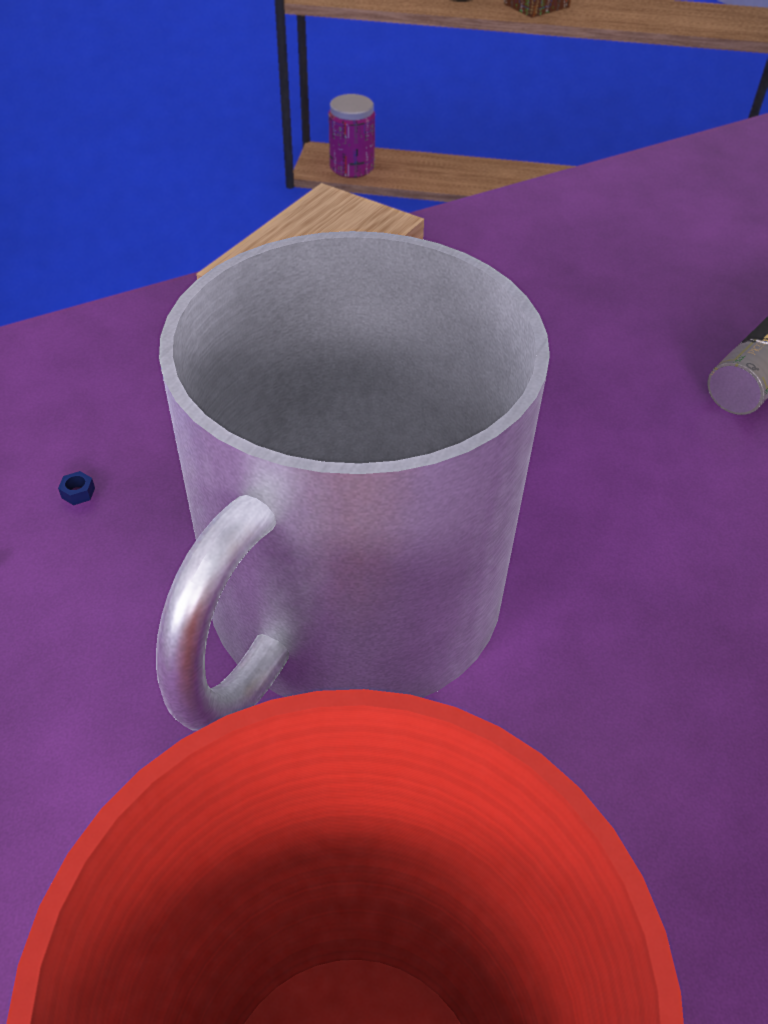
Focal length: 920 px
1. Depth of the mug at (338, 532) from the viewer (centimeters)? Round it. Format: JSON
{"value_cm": 19}
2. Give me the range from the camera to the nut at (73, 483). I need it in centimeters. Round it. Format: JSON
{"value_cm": 30}
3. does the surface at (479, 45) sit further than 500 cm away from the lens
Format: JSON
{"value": false}
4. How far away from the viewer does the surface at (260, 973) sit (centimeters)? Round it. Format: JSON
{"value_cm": 19}
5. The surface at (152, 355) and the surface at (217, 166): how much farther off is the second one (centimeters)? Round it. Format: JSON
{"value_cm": 149}
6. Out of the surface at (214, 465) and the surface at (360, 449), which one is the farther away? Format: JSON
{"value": "surface at (360, 449)"}
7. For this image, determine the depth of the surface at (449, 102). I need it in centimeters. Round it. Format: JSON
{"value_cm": 206}
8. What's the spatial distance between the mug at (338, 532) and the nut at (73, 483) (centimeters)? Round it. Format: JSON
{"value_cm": 14}
